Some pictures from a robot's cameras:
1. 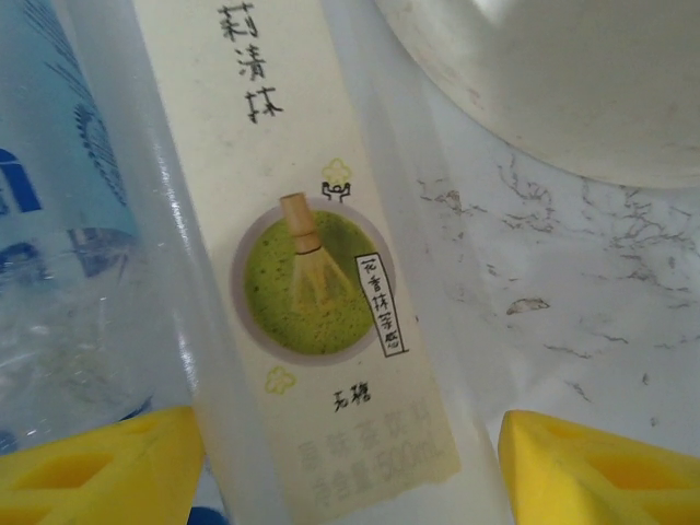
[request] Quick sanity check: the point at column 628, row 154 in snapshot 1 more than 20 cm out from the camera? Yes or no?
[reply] No.
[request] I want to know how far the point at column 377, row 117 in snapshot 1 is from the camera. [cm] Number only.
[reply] 13.9
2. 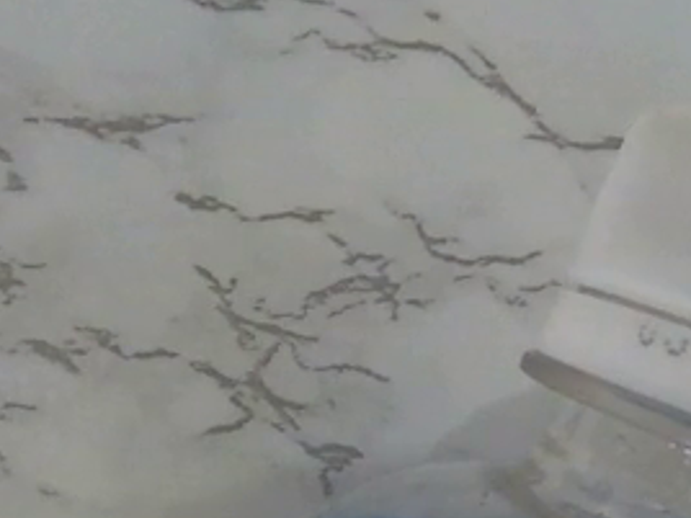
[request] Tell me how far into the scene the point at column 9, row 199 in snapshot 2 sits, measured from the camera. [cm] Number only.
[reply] 11.3
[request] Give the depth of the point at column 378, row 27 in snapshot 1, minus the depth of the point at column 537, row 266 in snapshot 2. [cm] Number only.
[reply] 3.1
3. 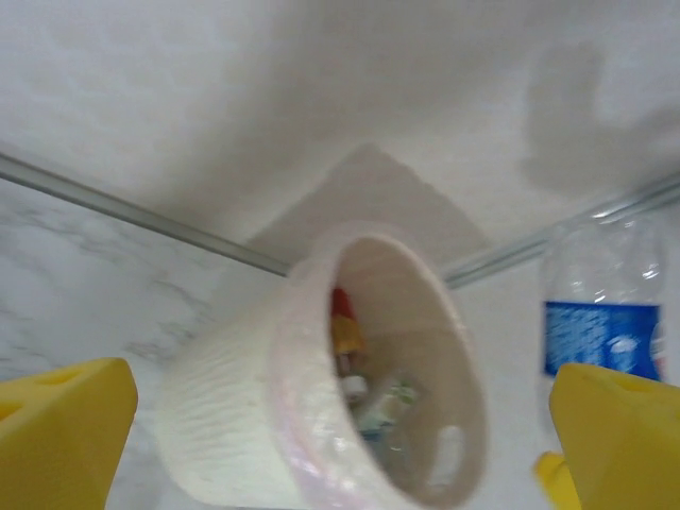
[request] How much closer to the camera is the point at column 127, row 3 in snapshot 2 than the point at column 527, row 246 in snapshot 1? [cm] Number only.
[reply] 3.0
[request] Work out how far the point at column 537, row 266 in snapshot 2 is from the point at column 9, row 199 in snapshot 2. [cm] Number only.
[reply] 5.5
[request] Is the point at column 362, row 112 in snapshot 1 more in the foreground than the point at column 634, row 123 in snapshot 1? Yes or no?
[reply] No.
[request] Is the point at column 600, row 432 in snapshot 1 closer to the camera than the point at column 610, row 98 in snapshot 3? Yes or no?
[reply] Yes.
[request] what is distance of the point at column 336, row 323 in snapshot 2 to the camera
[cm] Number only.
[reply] 11.1
